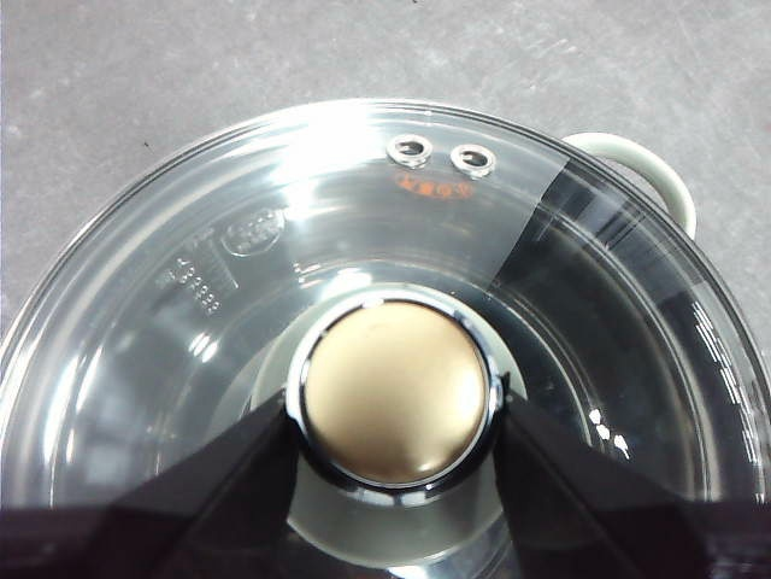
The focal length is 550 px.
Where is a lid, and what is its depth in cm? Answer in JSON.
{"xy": [170, 320], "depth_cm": 20.9}
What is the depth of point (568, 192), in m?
0.21
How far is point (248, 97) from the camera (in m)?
0.39
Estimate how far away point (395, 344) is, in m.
0.11
